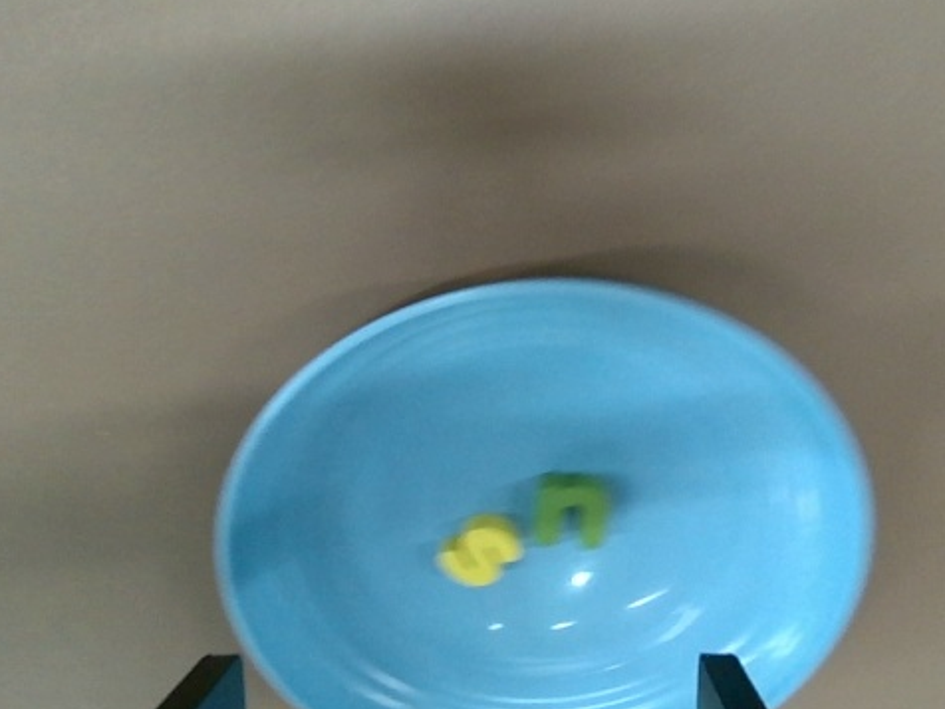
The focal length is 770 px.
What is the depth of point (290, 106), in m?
0.196
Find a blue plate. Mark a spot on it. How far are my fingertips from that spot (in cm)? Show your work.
Where the fingertips would meet: pixel (474, 671), depth ≈ 16.4 cm
Blue plate: pixel (548, 678), depth ≈ 27.9 cm
Ahead = object depth - fingertip depth = 27.9 - 16.4 = 11.5 cm
Right of the fingertips ≈ 2.0 cm
Down from the fingertips ≈ 4.6 cm
Total distance = sqrt(ahead^2 + right^2 + down^2) = sqrt(11.5^2 + 2.0^2 + 4.6^2) = 12.5 cm
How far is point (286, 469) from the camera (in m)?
0.227
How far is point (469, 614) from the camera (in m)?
0.266
